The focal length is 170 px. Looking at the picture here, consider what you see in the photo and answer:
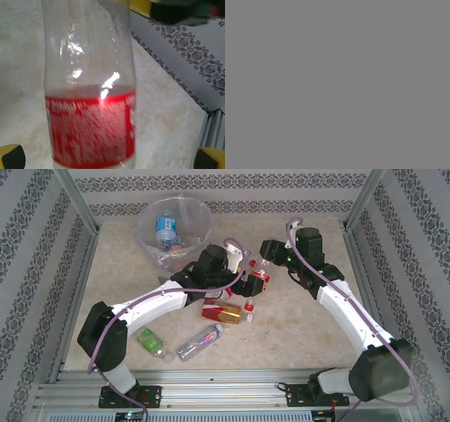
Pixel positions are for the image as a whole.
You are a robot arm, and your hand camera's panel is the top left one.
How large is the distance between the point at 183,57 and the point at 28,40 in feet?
1.522

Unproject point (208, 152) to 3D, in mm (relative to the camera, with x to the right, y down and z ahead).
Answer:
(47, 33, 83)

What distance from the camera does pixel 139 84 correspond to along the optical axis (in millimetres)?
459

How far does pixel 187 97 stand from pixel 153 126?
192 millimetres

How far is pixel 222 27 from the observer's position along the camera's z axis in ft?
1.572

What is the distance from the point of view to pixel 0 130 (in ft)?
0.824

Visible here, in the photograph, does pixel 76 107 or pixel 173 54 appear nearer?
pixel 76 107

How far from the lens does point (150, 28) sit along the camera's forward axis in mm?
590

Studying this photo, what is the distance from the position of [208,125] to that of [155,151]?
26.2cm

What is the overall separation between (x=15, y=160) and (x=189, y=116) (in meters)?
0.491

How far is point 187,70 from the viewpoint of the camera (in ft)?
1.931

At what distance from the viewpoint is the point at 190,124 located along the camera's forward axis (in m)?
0.477

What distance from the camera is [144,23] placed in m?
0.592

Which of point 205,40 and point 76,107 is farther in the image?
point 205,40

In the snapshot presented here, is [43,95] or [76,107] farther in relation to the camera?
[43,95]

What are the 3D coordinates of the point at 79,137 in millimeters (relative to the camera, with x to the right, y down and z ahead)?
(-19, 30, 96)

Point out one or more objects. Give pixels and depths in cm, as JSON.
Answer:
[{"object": "red-label bottle", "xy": [89, 134], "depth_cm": 9.5}]

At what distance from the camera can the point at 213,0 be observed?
96 millimetres
